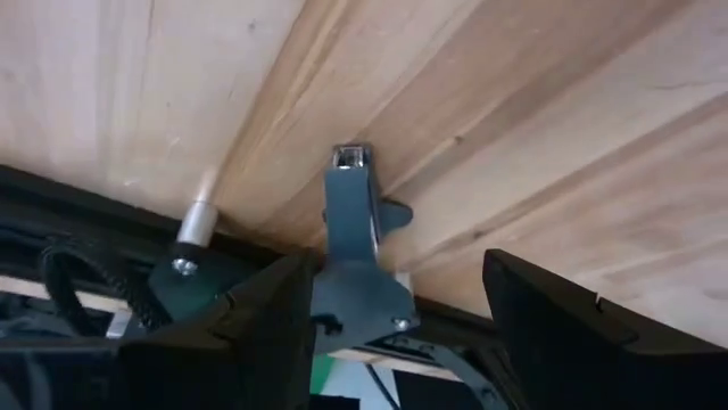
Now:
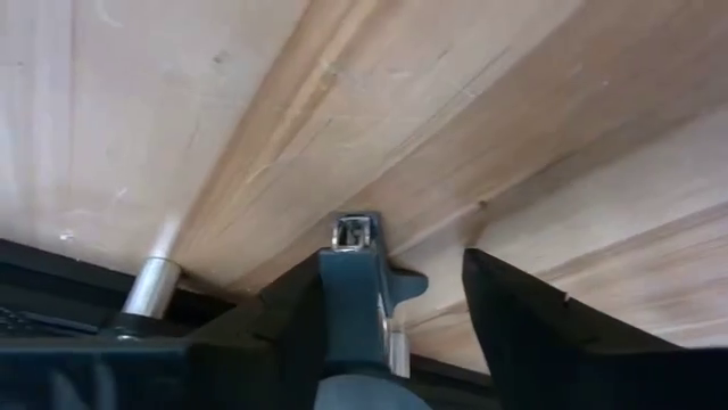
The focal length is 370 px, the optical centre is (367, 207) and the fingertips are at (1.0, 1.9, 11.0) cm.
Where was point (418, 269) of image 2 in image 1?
[406, 203]
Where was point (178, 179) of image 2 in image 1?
[218, 129]
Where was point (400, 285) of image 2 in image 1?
[389, 212]
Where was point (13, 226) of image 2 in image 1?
[87, 174]
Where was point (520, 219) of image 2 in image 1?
[493, 150]
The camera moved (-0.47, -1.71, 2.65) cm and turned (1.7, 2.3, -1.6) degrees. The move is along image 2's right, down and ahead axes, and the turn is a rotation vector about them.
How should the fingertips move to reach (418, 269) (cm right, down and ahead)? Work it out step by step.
Same point in image 1: (406, 203)
Lens distortion: small
With the camera's turn undone = (406, 203) rotated by (-1.7, -2.3, 1.6) degrees = (391, 215)
Disparity in y = 215 − 269 = -54 px
Pixels from centre = 215 − 207 = 8 px
Depth = (focal length × move down − pixels from centre × move ahead) / disparity = (370 × (-1.71) − 8 × 2.65) / (-54) = (-632.7 − 21.2) / (-54) = -653.9 / (-54) = 12.1 cm
Right of the camera = (x − centre x) × depth / focal length = (418 − 367) × 12.1 / 370 = 1.7 cm
Down from the camera = (y − centre y) × depth / focal length = (269 − 207) × 12.1 / 370 = 2.0 cm
Offset = (right, down, depth) − fingertips = (1.7, 2.0, 12.1) − (1.0, 1.9, 11.0) = (0.7, 0.1, 1.1) cm
Between the fingers? maybe
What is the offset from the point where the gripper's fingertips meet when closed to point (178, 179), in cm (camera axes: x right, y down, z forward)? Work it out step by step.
Same point in image 1: (218, 129)
Lens distortion: small
With the camera's turn undone = (218, 129) rotated by (-1.7, -2.3, 1.6) degrees = (204, 135)
Disparity in y = 135 − 179 = -44 px
Pixels from centre = 135 − 207 = -72 px
Depth = (focal length × move down − pixels from centre × move ahead) / disparity = (370 × (-1.71) − (-72) × 2.65) / (-44) = (-632.7 − (-190.8)) / (-44) = -441.9 / (-44) = 10.0 cm
Right of the camera = (x − centre x) × depth / focal length = (178 − 367) × 10.0 / 370 = -5.1 cm
Down from the camera = (y − centre y) × depth / focal length = (179 − 207) × 10.0 / 370 = -0.8 cm
Offset = (right, down, depth) − fingertips = (-5.1, -0.8, 10.0) − (1.0, 1.9, 11.0) = (-6.1, -2.7, -1.0) cm
Between the fingers? no
